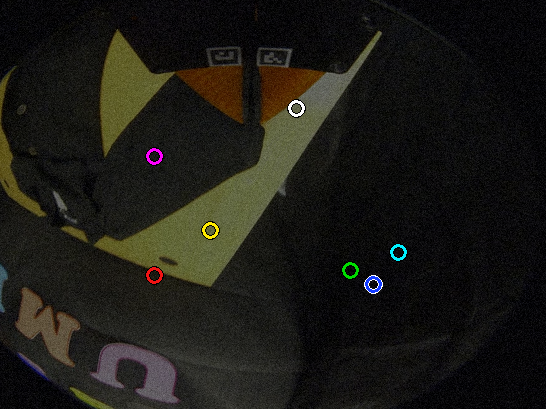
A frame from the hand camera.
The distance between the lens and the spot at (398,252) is 0.344 m.
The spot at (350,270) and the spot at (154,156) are 0.540 m apart.
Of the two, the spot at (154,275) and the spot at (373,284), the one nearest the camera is the spot at (373,284).
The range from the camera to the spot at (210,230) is 0.334 m.
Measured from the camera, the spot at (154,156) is 0.202 m away.
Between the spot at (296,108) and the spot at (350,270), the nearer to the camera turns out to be the spot at (296,108).
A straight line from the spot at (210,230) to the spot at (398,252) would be 0.380 m long.
